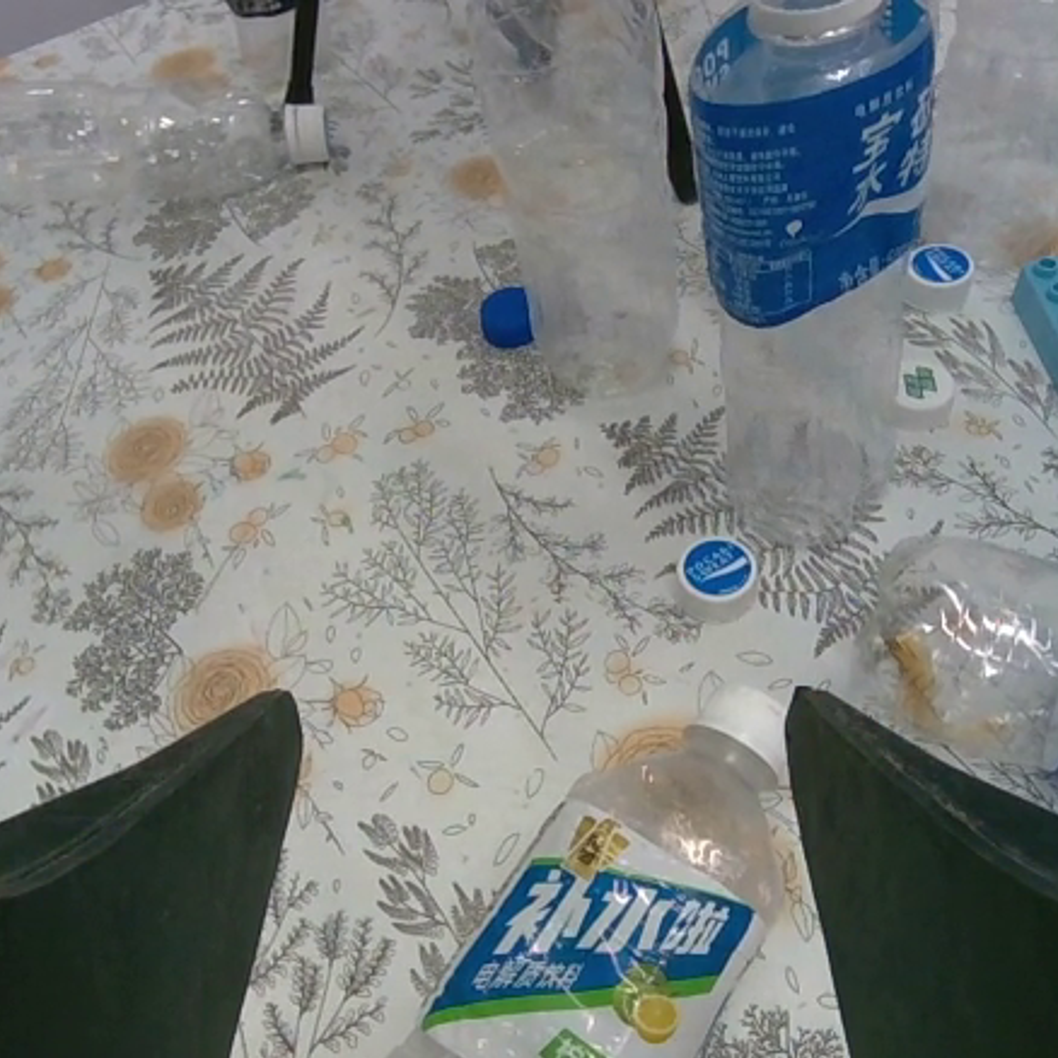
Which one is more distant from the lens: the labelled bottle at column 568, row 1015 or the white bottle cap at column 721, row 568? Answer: the white bottle cap
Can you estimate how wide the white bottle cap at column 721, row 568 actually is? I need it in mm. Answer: 29 millimetres
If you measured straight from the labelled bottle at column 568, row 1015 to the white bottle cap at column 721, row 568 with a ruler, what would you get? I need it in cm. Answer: 17.4 centimetres
